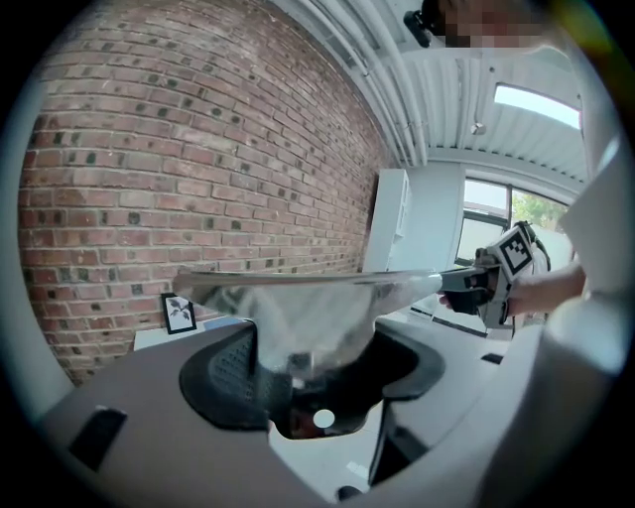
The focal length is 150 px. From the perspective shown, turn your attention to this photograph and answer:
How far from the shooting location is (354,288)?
0.081 meters

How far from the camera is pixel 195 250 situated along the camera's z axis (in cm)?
45.1

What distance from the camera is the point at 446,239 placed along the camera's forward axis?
2.025m

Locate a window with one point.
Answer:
(487, 223)

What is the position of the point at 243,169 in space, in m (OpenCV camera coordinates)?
(-0.290, -0.321, 0.514)

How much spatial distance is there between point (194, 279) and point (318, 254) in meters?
0.955

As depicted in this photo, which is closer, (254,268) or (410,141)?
(254,268)

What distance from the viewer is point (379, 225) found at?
1.437m

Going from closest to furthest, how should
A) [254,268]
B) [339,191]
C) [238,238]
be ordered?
[238,238] < [254,268] < [339,191]

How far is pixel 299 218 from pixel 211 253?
0.469m

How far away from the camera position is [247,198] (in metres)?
0.562

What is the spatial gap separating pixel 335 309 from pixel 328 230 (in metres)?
0.986

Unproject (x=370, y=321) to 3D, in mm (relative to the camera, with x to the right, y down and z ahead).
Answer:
(31, 42, 79)

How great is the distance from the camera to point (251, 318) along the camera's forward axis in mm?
70

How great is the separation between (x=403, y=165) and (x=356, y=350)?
3134 millimetres

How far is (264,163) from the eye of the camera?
1.874 feet

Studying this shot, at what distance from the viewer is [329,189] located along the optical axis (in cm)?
94.5

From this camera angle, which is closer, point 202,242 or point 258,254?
point 202,242
